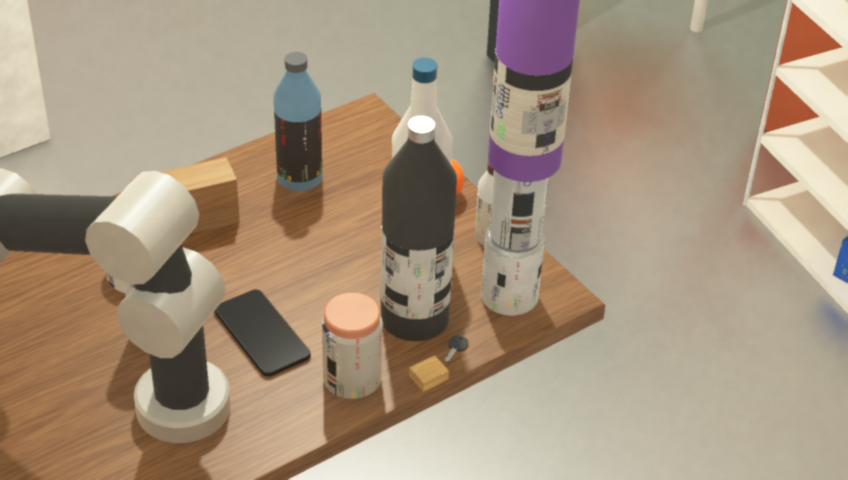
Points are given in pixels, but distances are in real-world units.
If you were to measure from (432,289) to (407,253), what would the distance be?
0.227 ft

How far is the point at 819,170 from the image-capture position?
2.980 meters

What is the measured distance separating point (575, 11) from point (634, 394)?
1220 millimetres

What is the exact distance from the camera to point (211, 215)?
2.092 metres

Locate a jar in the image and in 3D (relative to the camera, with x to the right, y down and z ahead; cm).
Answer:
[352,345], at (-8.3, 12.3, 182.0)

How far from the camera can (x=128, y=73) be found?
3.445 m

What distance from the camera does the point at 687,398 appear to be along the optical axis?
2.781 metres

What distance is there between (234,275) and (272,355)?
0.530ft

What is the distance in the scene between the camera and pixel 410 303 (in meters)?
1.919

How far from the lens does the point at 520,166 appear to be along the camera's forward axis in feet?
5.983

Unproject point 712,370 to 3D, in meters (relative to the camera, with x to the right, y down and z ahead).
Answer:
(0.522, 0.236, 2.833)

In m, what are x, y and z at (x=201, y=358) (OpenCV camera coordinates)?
(-0.254, 0.135, 1.789)

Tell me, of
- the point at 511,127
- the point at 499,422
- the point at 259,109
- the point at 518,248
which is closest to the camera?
the point at 511,127

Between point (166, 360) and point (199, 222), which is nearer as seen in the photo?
point (166, 360)

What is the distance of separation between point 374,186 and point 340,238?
0.117 m

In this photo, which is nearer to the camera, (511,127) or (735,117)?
(511,127)

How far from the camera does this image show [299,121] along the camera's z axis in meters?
2.089

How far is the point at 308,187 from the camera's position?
2.171 m
